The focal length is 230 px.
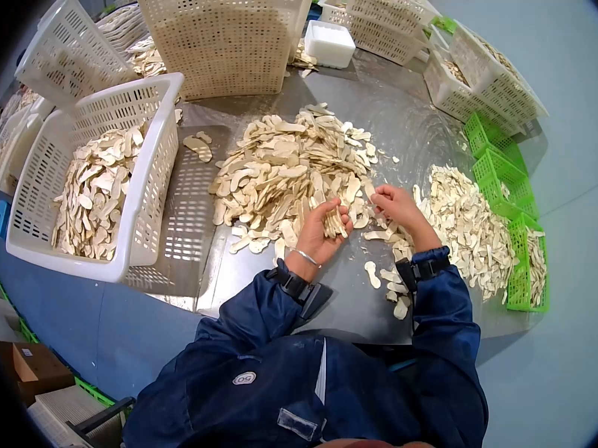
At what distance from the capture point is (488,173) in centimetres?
57.1

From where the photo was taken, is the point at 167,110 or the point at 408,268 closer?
the point at 167,110

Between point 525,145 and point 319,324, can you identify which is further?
point 525,145

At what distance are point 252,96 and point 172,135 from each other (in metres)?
0.298

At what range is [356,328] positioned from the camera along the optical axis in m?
0.419

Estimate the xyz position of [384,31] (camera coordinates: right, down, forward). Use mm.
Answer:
(368, -897, 723)

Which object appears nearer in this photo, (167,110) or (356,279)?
(167,110)

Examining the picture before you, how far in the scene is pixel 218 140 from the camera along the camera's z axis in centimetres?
53.5

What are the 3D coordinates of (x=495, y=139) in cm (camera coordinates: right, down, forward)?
(95.0, -41.6, 74.8)

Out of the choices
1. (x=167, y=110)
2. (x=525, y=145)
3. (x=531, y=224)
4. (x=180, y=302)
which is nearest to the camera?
(x=167, y=110)

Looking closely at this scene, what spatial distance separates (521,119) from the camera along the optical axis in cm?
54.4

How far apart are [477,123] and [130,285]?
1256 mm

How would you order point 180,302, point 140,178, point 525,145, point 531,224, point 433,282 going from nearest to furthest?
point 140,178
point 433,282
point 180,302
point 531,224
point 525,145

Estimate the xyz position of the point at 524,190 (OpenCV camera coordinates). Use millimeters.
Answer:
(980, -147, 623)

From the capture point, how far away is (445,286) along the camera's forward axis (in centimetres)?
32.7

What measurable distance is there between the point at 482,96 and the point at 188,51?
1.005 metres

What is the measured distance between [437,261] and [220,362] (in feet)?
1.306

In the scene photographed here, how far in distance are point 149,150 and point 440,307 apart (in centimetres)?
54.8

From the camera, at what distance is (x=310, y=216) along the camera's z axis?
0.396 m

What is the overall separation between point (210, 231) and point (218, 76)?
1.381ft

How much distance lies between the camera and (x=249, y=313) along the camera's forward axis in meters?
0.339

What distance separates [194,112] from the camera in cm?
56.2

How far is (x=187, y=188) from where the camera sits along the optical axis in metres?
0.480
